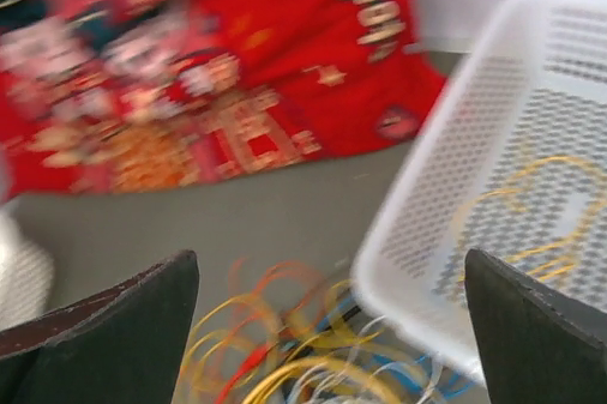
Question: Can you tell how far the white basket seen at <605, 78> is from the camera, in cm? Return JSON.
Answer: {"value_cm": 47.7}

Question: Please report the left/right offset of the white basket seen at <605, 78> from the gripper. Give it in cm. Return JSON. Positive means right.
Answer: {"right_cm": 27.3}

